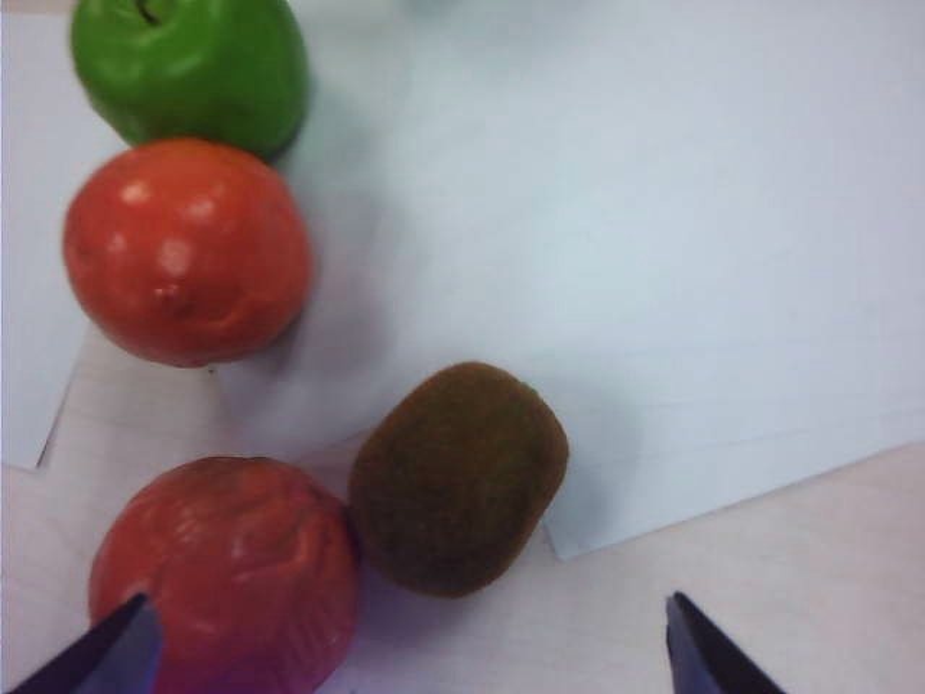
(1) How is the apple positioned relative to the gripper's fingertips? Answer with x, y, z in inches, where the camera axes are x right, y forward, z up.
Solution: -3.2, 4.7, 5.1
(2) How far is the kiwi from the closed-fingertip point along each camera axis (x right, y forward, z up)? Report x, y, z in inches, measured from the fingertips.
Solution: 0.2, 3.4, 0.0
